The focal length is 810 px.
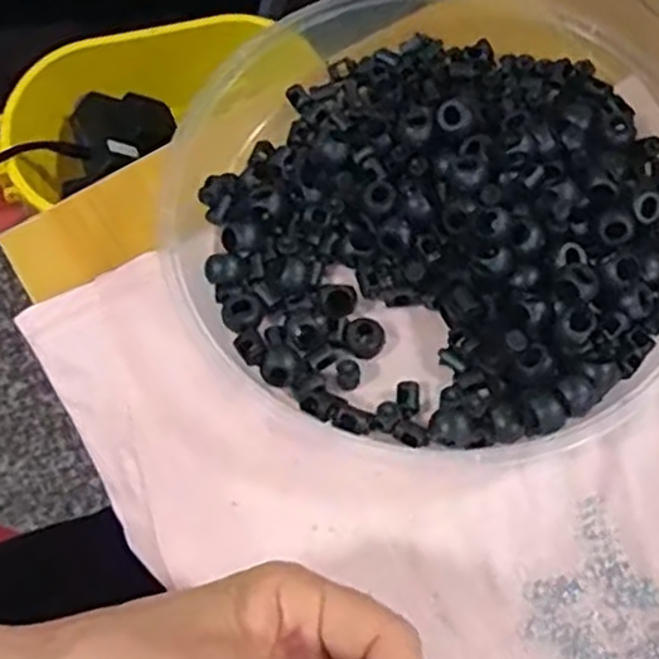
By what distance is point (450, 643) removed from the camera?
0.30 metres

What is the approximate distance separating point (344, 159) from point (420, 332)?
86 millimetres

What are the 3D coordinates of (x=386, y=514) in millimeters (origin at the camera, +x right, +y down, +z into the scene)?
(22, 72, 319)

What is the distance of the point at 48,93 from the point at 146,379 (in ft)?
1.17

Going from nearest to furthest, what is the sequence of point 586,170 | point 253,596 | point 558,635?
point 253,596
point 558,635
point 586,170

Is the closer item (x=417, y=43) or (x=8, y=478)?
(x=417, y=43)

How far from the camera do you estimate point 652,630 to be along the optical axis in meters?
0.30

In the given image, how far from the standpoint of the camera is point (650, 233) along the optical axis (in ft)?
1.12

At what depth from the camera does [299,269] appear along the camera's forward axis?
0.35 metres

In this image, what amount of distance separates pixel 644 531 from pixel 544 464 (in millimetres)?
45

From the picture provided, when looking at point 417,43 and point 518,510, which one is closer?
point 518,510

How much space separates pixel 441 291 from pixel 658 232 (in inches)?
3.84

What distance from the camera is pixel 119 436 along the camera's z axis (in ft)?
1.14

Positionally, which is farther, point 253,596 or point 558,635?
point 558,635

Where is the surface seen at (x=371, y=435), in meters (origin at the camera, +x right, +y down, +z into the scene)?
(0.017, 0.043, 0.330)

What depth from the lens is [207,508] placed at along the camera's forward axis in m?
0.33

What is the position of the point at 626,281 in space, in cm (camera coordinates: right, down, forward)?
(12.0, -1.9, 31.9)

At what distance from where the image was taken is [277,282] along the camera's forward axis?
0.35m

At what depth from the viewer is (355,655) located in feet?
0.80

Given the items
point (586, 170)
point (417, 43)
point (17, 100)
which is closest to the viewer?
point (586, 170)

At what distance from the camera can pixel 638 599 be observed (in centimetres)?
30.1

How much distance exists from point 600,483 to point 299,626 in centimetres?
13.8

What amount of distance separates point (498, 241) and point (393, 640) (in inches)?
6.35
